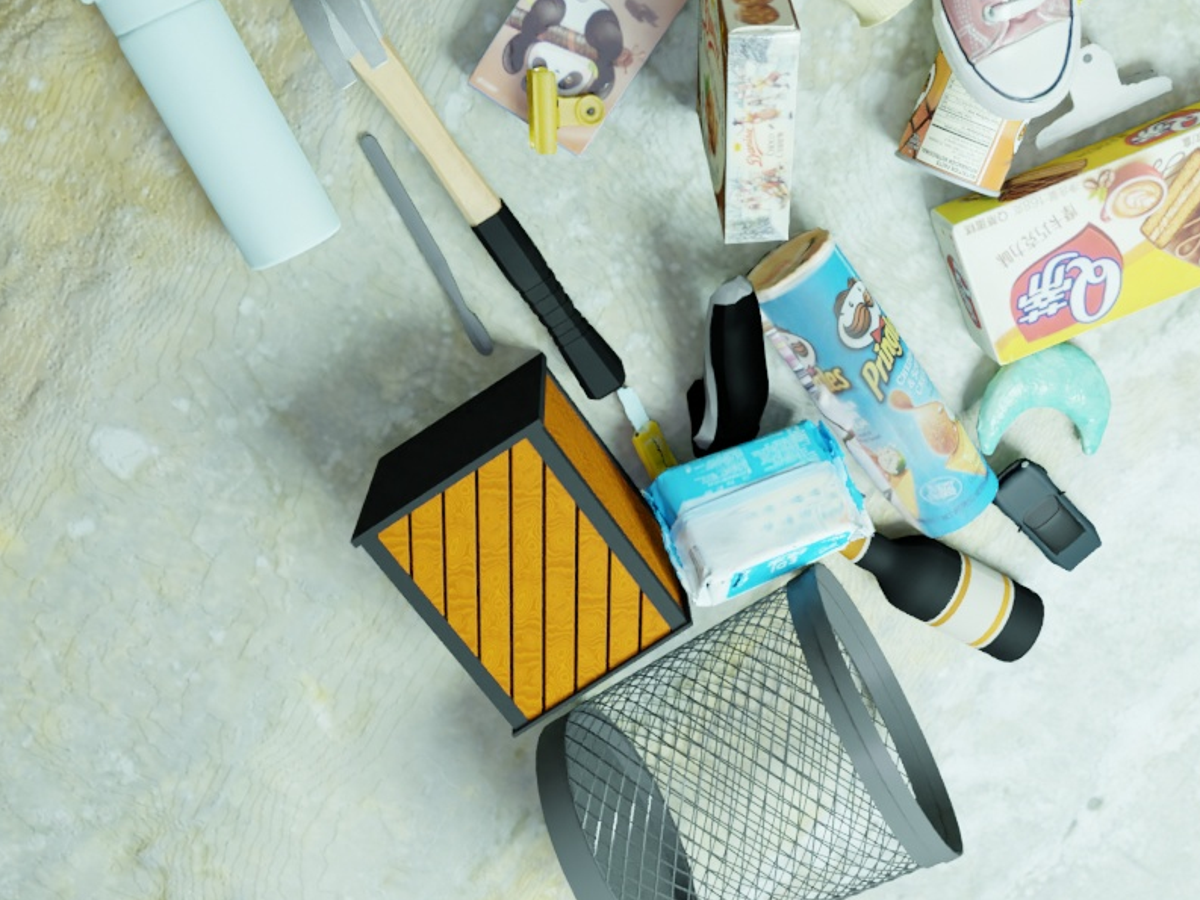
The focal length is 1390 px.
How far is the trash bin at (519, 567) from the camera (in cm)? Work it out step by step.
Edges: (431, 423), (612, 674)
Actual span ≈ 20.8 cm
Apparent span = √((612 - 431)² + (674 - 423)²) = 309 px
Distance = focal length × actual span / apparent span = 1390 × 20.8 / 309 = 93.6 cm
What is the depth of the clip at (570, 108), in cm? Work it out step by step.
Edges: (545, 66), (545, 154)
Actual span ≈ 5.6 cm
Apparent span = 154 - 66 = 88 px
Distance = focal length × actual span / apparent span = 1390 × 5.6 / 88 = 88.5 cm
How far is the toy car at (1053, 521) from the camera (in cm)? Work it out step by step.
Edges: (1005, 470), (1083, 559)
Actual span ≈ 8.8 cm
Apparent span = √((1083 - 1005)² + (559 - 470)²) = 118 px
Distance = focal length × actual span / apparent span = 1390 × 8.8 / 118 = 103.7 cm
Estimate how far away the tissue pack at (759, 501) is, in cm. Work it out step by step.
Edges: (664, 548), (847, 468)
Actual span ≈ 13.7 cm
Apparent span = √((847 - 664)² + (548 - 468)²) = 200 px
Distance = focal length × actual span / apparent span = 1390 × 13.7 / 200 = 95.2 cm
